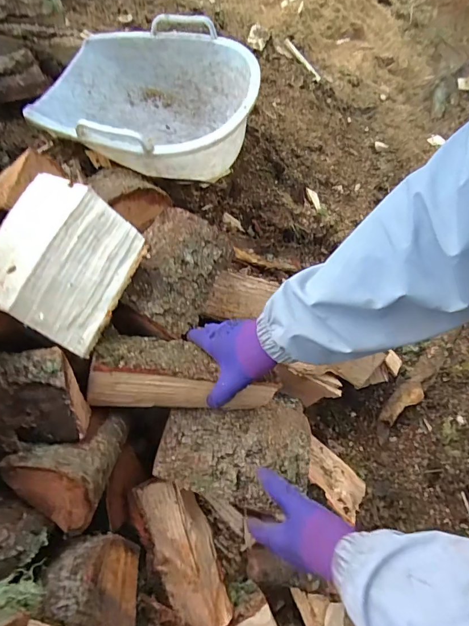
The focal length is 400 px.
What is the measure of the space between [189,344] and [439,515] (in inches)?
28.56

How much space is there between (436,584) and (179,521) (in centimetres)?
32.3

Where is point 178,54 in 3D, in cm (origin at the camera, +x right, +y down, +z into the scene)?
(-13.6, -62.9, 93.0)

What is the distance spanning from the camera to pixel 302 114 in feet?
3.867

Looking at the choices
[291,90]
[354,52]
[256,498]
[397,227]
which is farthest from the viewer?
[354,52]

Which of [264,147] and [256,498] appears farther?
[264,147]

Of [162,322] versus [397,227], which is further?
[162,322]

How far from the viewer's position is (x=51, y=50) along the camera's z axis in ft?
3.002

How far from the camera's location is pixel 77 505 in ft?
1.408

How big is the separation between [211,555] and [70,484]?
0.883 ft

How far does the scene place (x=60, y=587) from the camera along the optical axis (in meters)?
0.425

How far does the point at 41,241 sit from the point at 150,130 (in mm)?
576

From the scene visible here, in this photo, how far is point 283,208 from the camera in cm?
93.7

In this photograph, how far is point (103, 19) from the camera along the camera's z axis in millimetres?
1091

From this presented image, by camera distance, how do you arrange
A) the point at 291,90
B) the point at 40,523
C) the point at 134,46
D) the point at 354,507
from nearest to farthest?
the point at 40,523, the point at 354,507, the point at 134,46, the point at 291,90

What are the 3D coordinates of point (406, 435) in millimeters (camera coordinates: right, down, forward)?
(383, 272, 934)

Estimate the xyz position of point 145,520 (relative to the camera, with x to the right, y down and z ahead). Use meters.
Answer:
(-0.125, 0.285, 0.563)

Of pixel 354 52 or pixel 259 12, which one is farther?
pixel 354 52

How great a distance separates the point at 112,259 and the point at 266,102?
863mm

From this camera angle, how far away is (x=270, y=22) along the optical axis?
51.54 inches

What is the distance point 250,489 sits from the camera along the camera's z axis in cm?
53.2

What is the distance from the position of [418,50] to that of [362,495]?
5.925 ft

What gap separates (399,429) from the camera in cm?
93.7
